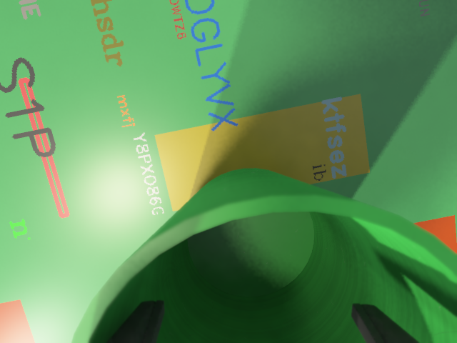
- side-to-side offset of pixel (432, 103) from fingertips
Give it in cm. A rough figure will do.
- Right: 8 cm
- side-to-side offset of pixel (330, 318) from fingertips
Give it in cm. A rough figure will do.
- Right: 3 cm
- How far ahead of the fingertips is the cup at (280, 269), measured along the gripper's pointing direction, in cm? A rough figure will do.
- 7 cm
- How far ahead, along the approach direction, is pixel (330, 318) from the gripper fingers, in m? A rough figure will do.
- 0.03 m
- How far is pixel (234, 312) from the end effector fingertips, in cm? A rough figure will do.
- 6 cm
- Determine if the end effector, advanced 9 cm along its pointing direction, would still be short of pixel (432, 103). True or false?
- False
